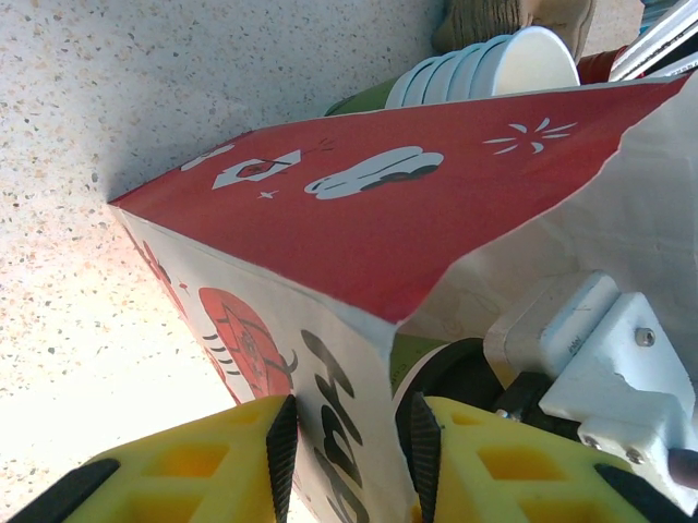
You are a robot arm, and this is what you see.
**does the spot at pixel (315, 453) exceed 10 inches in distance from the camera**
nope

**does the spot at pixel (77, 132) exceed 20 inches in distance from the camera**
nope

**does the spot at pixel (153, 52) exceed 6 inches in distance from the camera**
yep

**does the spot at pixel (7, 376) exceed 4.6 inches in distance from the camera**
yep

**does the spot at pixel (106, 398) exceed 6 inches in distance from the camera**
yep

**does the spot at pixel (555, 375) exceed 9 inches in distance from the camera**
nope

